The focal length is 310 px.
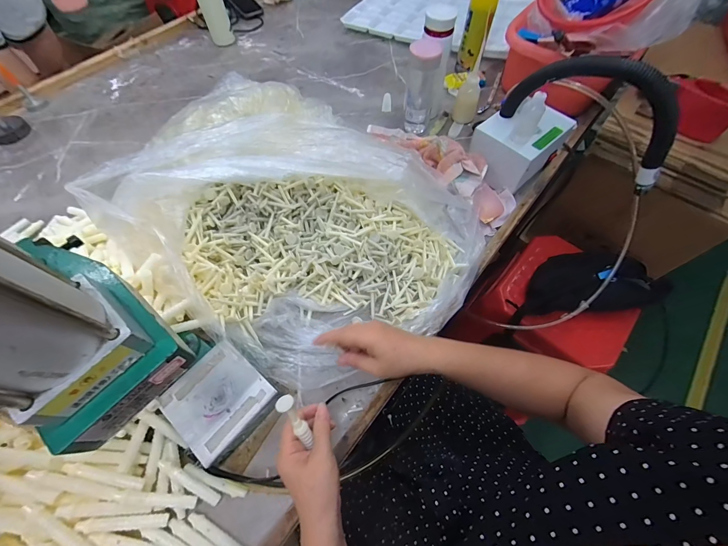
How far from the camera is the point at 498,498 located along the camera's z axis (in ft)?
0.802

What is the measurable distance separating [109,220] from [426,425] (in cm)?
59.8

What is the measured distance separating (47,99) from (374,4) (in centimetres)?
101.4

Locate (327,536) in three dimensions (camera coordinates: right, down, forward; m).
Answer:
(-0.036, 0.264, 0.308)

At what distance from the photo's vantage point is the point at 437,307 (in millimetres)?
500

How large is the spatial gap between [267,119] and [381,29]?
661 mm

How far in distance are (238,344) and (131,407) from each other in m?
0.241

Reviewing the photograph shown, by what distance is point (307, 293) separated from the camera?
0.525m

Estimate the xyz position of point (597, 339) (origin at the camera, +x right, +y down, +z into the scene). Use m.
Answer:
(0.515, 0.147, 0.676)

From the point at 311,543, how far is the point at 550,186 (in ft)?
3.143

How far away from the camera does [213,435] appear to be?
1.341 ft

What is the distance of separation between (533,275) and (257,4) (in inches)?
48.59

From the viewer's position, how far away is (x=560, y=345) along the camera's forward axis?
66.5cm

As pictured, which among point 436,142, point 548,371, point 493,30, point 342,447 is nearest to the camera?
point 548,371

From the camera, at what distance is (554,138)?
59.3 cm

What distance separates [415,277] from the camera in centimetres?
54.9

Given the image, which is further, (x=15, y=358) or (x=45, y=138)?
(x=45, y=138)

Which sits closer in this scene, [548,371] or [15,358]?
[15,358]

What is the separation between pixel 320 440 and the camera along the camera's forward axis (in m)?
0.343

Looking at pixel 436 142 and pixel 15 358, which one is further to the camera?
pixel 436 142

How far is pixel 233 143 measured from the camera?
531 millimetres

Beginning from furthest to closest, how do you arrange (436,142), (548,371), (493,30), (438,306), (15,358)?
1. (493,30)
2. (436,142)
3. (438,306)
4. (548,371)
5. (15,358)

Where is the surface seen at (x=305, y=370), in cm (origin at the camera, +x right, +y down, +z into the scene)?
(-9.3, 15.6, 49.1)
